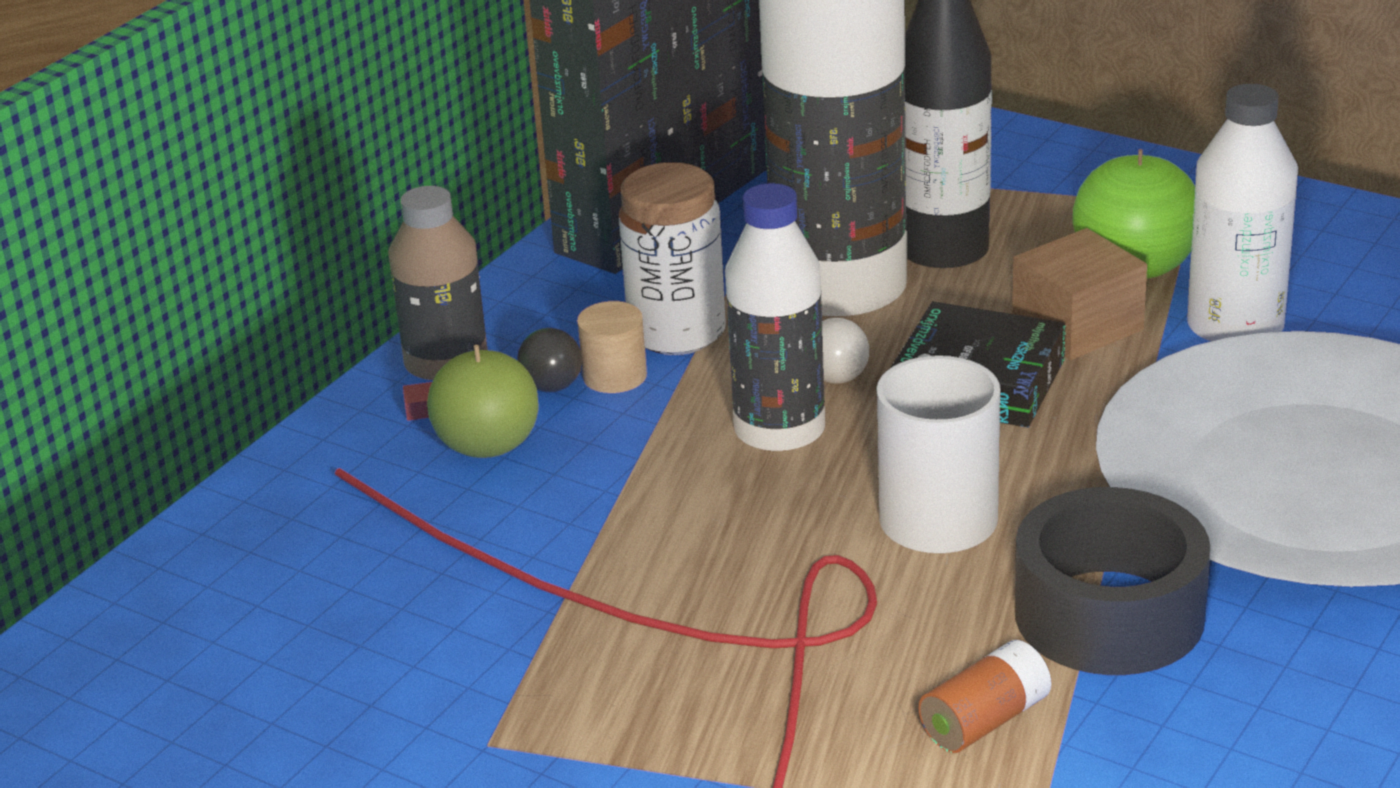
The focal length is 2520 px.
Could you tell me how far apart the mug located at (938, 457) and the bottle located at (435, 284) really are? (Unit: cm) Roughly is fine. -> 35
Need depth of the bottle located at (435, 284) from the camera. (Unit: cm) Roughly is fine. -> 153
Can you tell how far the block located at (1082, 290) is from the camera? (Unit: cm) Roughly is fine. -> 153
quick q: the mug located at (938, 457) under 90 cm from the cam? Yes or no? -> No
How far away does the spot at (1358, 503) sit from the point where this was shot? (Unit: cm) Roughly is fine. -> 140
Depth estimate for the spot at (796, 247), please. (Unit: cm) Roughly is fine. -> 143
